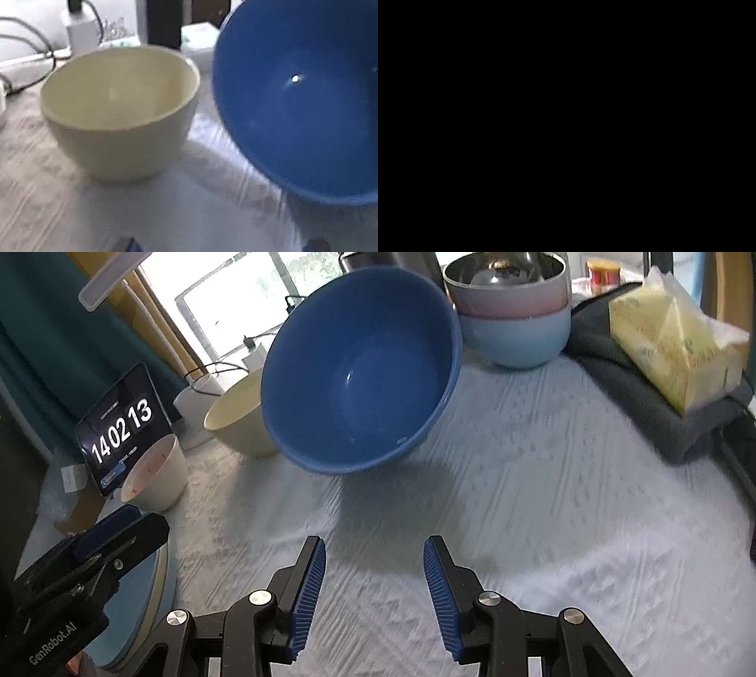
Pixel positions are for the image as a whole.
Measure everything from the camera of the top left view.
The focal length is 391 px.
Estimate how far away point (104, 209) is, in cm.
26.4
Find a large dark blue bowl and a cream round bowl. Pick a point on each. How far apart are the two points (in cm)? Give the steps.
Large dark blue bowl: pixel (331, 103), depth ≈ 30.5 cm
Cream round bowl: pixel (119, 109), depth ≈ 32.3 cm
Difference across the image ≈ 17.6 cm
Depth difference = 32.3 - 30.5 = 1.8 cm
Total distance = √(difference across the image² + depth difference²) = √(17.6² + 1.8²) = 17.7 cm
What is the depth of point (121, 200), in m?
0.271
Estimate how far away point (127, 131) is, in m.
0.230
